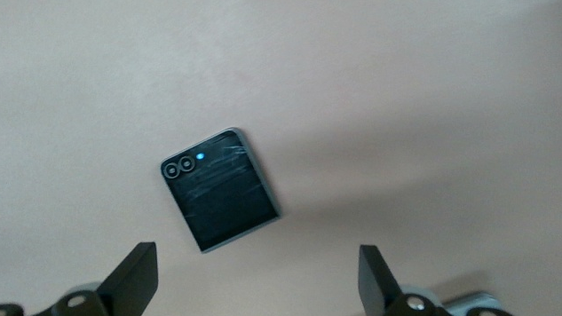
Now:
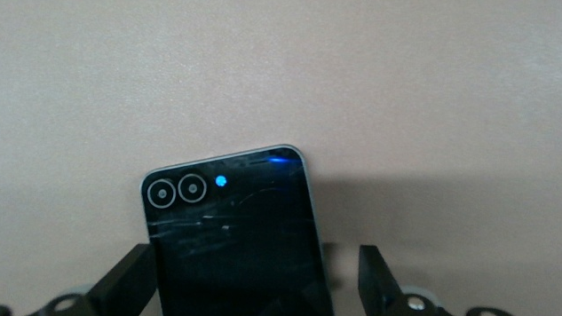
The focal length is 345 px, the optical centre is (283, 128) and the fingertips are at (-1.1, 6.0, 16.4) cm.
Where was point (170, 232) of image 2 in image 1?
[182, 188]
